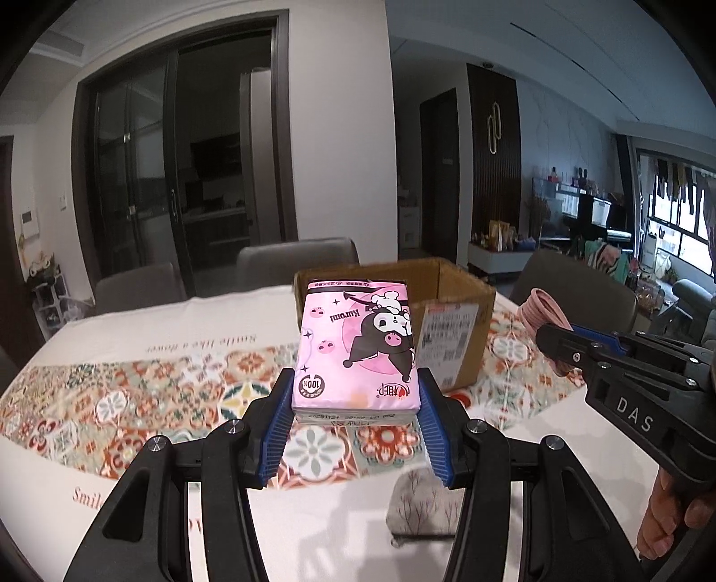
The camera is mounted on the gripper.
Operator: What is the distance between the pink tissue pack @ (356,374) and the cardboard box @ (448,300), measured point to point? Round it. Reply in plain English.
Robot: Around 21 centimeters, point to point.
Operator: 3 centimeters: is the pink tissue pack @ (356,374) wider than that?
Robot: Yes
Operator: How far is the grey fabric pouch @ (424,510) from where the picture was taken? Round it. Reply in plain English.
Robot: 20 centimeters, roughly.
